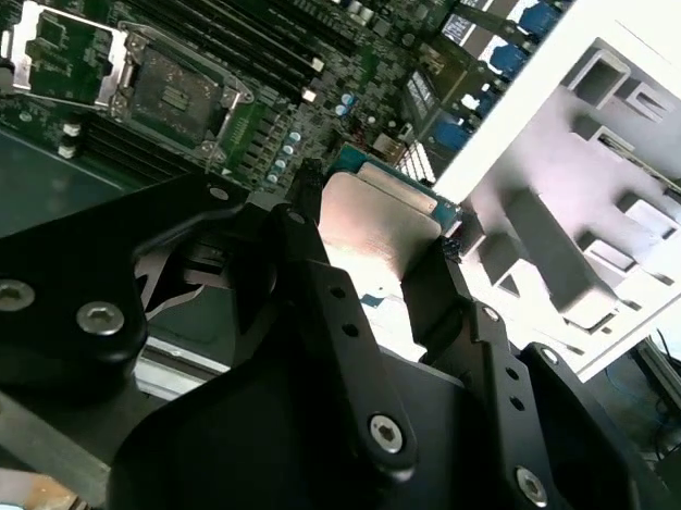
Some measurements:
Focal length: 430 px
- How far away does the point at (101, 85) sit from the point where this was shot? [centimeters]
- The range from the camera to the point at (101, 85) is 30.7 centimeters.
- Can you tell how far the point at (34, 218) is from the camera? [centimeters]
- The point at (34, 218) has a depth from the camera of 33.7 centimeters.
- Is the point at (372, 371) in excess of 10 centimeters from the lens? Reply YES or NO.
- NO
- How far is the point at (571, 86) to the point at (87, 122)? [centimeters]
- Measured point to point, the point at (571, 86) and the point at (87, 122) are 35.8 centimeters apart.
